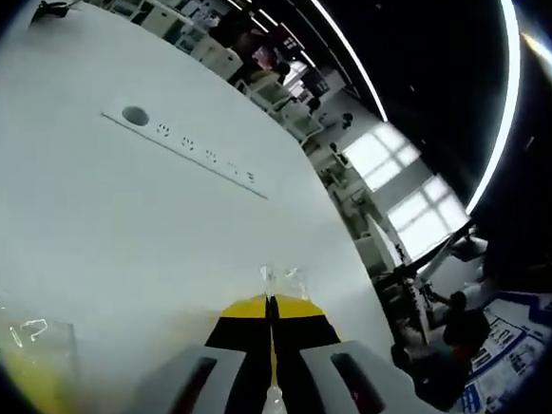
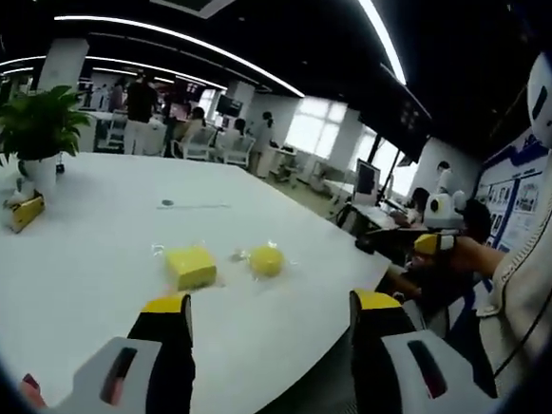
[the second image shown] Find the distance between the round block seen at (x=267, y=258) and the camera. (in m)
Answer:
0.45
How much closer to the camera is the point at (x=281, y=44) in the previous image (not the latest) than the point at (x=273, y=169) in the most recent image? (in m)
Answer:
2.81
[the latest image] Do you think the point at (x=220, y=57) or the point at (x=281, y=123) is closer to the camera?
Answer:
point at (x=220, y=57)
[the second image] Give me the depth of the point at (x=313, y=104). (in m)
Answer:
5.46
